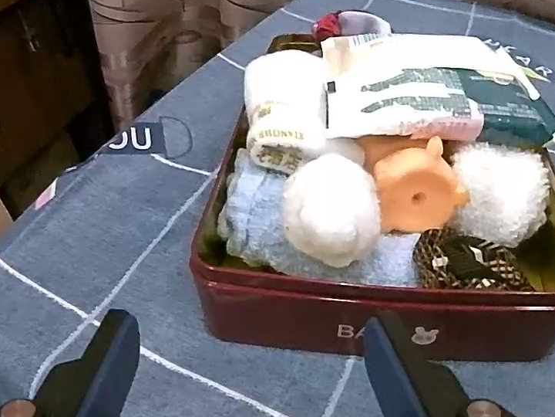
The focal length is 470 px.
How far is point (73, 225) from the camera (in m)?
0.27
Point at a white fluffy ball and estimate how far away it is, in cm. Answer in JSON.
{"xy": [333, 223], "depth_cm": 18.7}
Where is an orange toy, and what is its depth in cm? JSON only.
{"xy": [418, 188], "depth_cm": 21.4}
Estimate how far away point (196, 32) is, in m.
0.76
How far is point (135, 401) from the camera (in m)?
0.19
